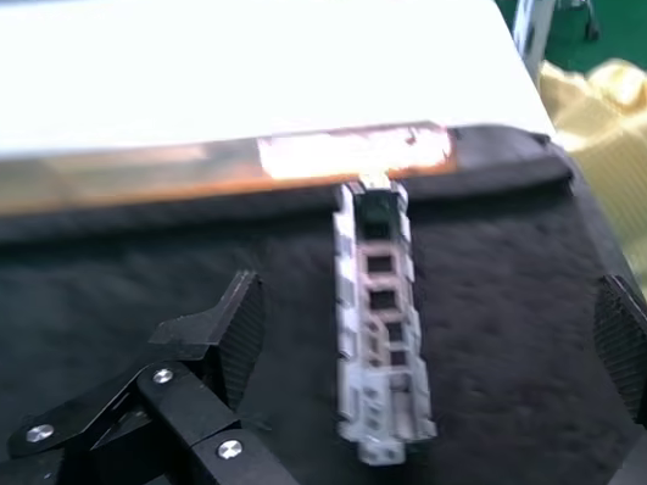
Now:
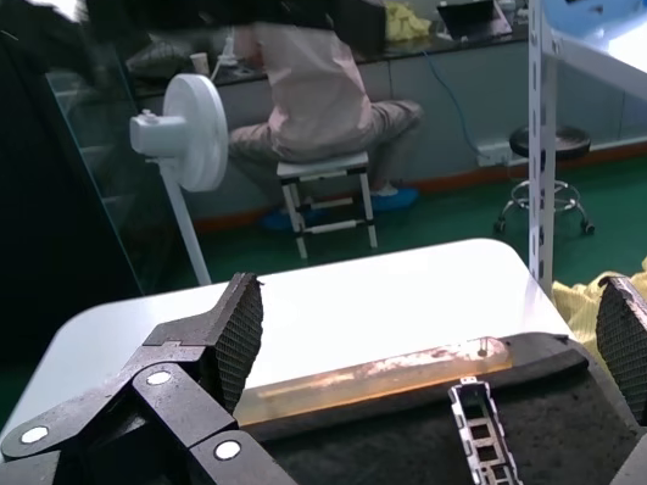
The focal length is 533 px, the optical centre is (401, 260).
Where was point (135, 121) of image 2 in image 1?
out of view
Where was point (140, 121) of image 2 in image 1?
out of view
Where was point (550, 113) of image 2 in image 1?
out of view
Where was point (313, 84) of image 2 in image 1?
out of view
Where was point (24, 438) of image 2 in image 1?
on the gripper
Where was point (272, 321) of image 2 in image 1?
[108, 59]
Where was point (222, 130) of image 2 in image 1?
out of view
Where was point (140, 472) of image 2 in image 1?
on the gripper
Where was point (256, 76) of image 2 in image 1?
out of view
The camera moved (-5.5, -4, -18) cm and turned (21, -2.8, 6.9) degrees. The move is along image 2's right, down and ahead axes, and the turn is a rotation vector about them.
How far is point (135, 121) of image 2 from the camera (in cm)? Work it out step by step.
In image 1: out of view, so can't triangulate
Estimated depth ≈ 149.1 cm
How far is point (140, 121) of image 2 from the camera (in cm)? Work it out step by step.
In image 1: out of view, so can't triangulate
Estimated depth ≈ 148.9 cm
